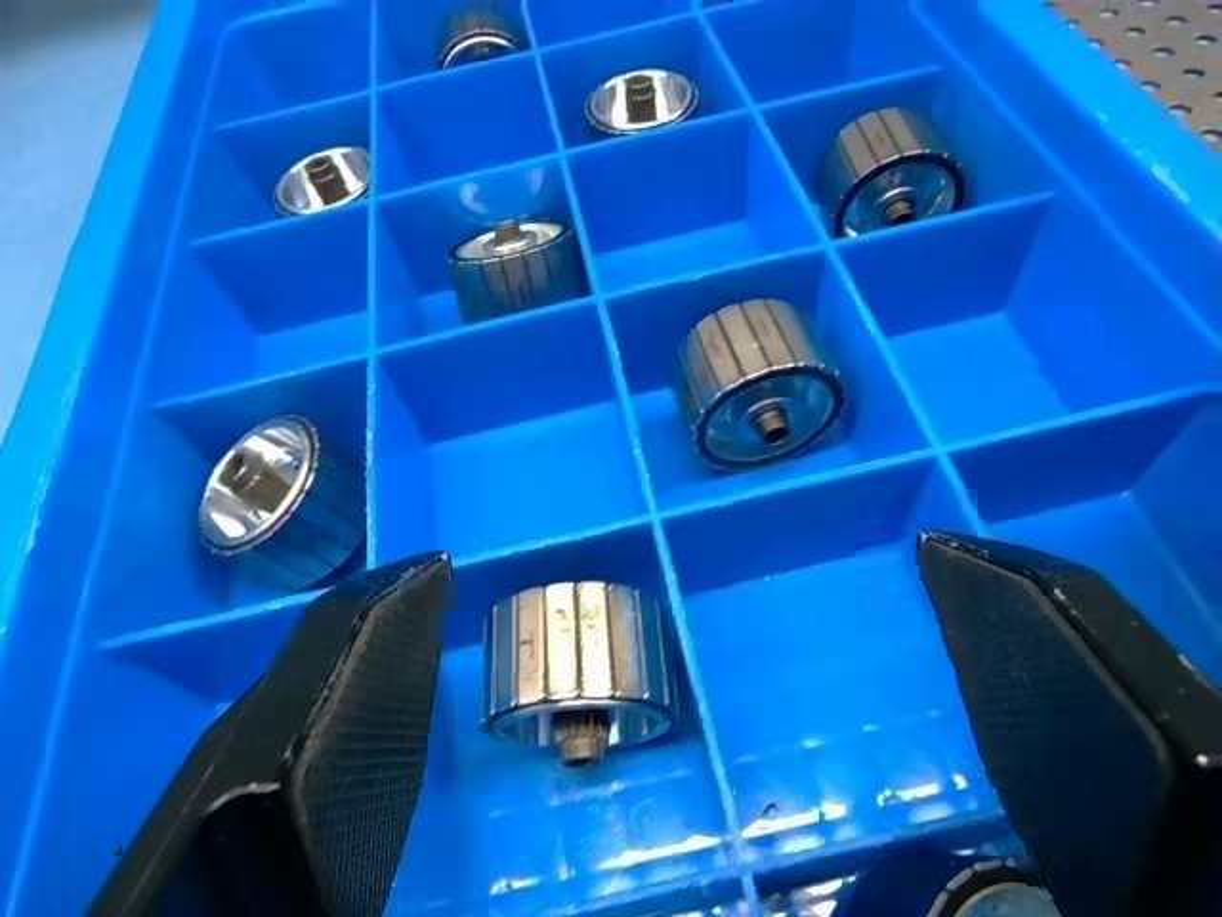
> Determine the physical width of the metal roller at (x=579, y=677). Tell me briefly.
Edge to edge, the metal roller at (x=579, y=677) spans 3.1 cm.
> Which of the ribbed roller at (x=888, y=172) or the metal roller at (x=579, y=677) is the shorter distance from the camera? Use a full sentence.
Of the ribbed roller at (x=888, y=172) and the metal roller at (x=579, y=677), the lower depth value goes to the metal roller.
